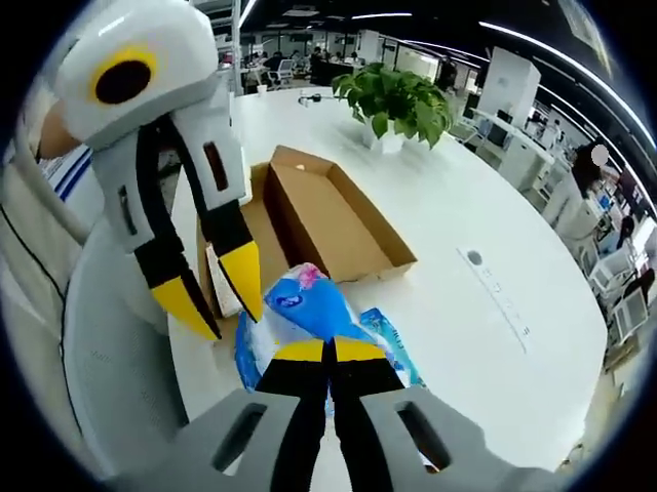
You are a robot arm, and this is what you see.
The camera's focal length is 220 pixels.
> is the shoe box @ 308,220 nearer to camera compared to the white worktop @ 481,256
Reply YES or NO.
YES
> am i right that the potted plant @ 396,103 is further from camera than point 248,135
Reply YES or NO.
NO
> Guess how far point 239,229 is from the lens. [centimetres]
10.2 centimetres
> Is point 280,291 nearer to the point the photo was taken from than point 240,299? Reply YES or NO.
NO
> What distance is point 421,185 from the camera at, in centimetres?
55.0 centimetres
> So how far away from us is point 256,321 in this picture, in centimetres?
11.8 centimetres
